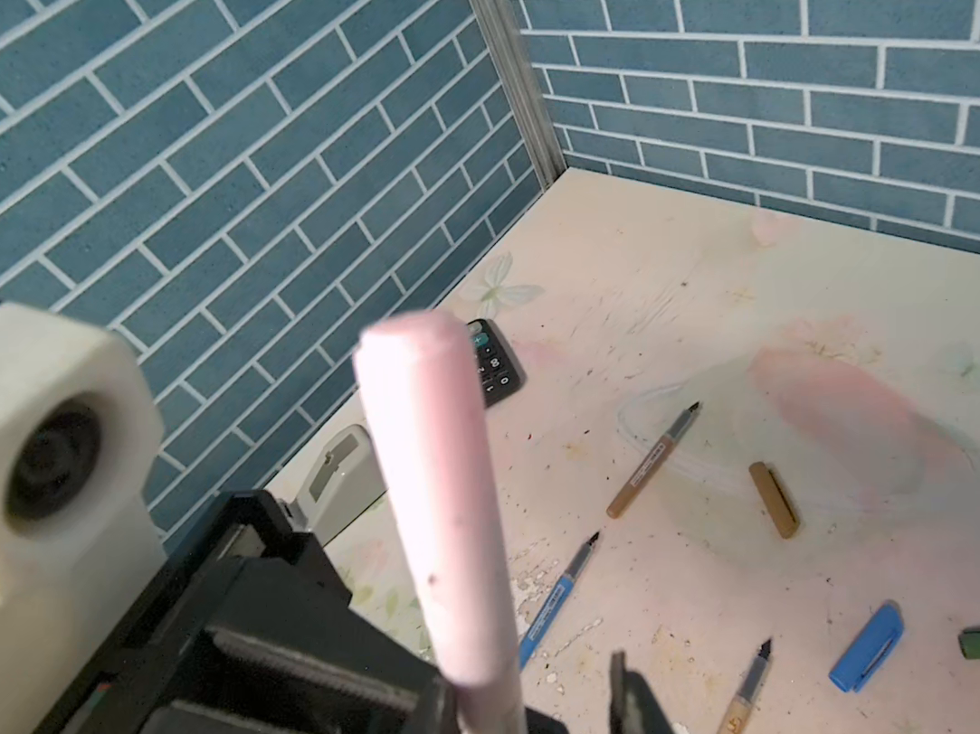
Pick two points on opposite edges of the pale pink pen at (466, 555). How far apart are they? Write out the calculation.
True size ≈ 1.2 cm
Endpoints: (409, 567), (504, 548)
Size in pixels = sqrt((504 - 409)^2 + (567 - 548)^2) = 97 px
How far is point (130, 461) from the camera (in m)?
0.098
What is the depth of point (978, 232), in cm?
53.2
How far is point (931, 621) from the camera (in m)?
0.386
